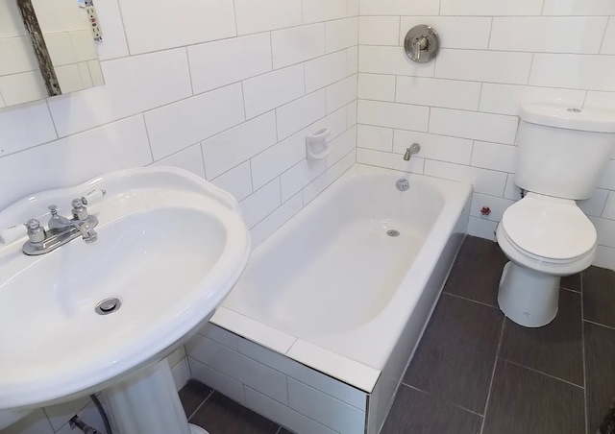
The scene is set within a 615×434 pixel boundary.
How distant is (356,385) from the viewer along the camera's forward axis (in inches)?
46.3

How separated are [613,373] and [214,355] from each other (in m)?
1.50

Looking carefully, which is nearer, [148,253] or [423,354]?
[148,253]

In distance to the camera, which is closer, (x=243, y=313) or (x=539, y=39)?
(x=243, y=313)

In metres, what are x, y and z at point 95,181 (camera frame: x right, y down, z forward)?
(-0.54, -0.09, 1.09)

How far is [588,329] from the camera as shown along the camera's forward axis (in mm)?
1823

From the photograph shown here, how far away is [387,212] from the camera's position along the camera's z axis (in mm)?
2521

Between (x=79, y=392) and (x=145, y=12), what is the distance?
37.6 inches

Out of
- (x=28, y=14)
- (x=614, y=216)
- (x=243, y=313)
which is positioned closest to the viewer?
(x=28, y=14)

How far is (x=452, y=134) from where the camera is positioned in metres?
2.28

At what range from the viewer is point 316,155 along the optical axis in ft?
6.76

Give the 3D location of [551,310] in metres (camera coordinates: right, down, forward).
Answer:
(1.05, 0.40, 1.84)

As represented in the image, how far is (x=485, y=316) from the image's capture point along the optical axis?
1920 millimetres

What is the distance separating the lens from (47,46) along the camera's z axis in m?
0.94

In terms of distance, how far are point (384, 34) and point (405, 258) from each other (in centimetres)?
117

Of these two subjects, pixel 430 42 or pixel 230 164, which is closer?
pixel 230 164

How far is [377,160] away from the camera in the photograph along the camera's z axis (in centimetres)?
257

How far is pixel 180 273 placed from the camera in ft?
3.34

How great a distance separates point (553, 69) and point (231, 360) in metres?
1.85

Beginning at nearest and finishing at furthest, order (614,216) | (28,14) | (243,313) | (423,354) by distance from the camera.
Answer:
(28,14) < (243,313) < (423,354) < (614,216)

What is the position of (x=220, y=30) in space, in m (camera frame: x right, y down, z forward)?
(-0.28, -0.61, 1.39)

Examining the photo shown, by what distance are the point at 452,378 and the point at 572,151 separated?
1.10 m

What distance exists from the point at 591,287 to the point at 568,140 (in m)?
0.74
